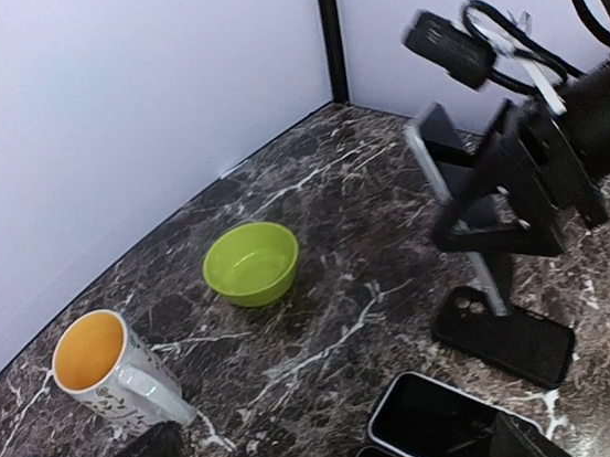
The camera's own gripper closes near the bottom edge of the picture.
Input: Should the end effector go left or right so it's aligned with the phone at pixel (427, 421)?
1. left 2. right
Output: 2. right
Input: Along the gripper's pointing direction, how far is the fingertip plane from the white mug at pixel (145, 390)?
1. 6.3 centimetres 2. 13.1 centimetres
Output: 2. 13.1 centimetres
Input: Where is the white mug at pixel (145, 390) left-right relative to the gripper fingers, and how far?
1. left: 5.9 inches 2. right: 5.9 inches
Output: 1. left: 5.9 inches
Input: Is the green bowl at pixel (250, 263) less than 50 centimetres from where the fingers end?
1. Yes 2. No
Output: 1. Yes
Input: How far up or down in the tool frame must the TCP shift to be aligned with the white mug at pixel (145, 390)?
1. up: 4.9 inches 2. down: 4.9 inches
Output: 2. down: 4.9 inches
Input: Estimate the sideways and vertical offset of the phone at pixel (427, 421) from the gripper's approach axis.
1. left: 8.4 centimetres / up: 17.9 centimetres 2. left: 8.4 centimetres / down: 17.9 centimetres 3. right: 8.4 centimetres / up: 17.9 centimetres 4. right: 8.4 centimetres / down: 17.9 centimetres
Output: 4. right: 8.4 centimetres / down: 17.9 centimetres
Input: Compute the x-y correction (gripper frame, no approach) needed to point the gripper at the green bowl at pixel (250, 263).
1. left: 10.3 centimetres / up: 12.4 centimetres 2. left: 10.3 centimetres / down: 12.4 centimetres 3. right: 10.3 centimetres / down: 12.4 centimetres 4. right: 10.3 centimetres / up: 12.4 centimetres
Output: 2. left: 10.3 centimetres / down: 12.4 centimetres
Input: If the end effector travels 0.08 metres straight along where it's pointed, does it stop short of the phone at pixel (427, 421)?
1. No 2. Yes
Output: 2. Yes
